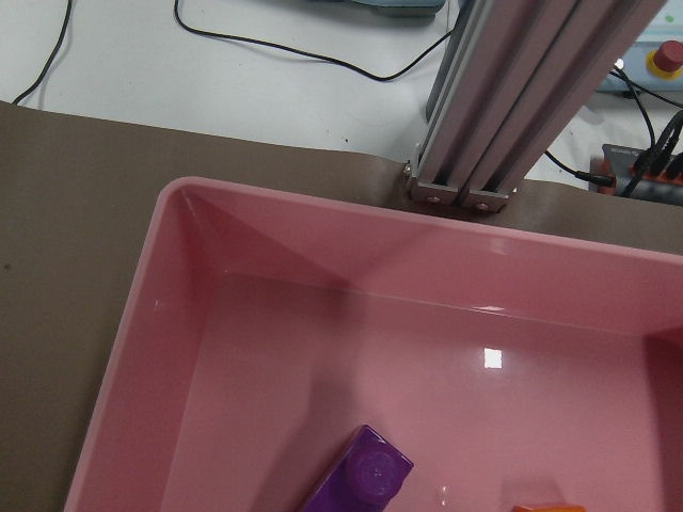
Which object, the spot at (92, 251) or the spot at (670, 100), has more distance to the camera?
Answer: spot at (670, 100)
Give the depth of the spot at (366, 132) relative to the camera. Measure in centimetres. Just the number.
Answer: 50
The spot at (259, 336) is how far from the camera? Measure in centimetres. Just the number.
Answer: 31
The spot at (231, 146) is how far from the camera? Measure in centimetres. Just the number.
Answer: 35
